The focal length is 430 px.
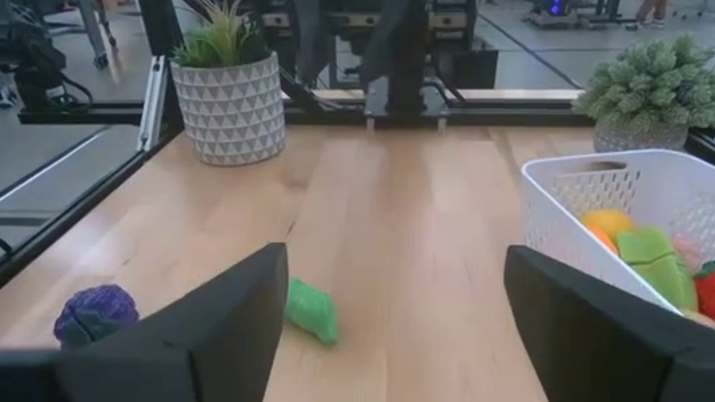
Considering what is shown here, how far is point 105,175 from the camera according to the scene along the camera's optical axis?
1.746 ft

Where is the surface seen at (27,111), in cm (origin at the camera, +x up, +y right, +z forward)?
(14.7, -54.1, 69.3)

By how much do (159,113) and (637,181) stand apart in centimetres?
59.9

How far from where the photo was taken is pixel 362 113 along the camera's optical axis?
2.182ft

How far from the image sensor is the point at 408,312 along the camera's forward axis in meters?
0.329

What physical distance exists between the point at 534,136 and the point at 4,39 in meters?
0.787

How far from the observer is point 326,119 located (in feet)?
2.211

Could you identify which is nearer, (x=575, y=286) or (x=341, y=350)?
(x=575, y=286)

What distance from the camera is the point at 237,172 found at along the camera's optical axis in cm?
54.1

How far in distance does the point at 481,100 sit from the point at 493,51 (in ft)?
6.150

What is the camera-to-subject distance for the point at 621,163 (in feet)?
1.175

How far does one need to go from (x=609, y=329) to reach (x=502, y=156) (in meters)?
0.519

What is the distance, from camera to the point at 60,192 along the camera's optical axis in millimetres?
2244

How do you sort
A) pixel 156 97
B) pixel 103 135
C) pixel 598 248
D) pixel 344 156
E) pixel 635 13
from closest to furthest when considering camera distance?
pixel 598 248
pixel 344 156
pixel 156 97
pixel 103 135
pixel 635 13

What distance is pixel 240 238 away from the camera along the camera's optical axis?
41.4 centimetres

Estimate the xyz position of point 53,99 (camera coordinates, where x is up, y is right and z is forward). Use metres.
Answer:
(0.167, -0.499, 0.697)

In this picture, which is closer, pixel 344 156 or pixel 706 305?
pixel 706 305

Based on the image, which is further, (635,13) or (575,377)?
(635,13)

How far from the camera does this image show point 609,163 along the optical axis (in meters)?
0.358

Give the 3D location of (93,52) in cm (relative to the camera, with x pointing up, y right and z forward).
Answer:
(146.9, -260.8, 420.4)

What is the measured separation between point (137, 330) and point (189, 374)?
0.013 m

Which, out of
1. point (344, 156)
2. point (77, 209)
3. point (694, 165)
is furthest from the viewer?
point (344, 156)

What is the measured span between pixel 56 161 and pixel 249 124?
2589mm
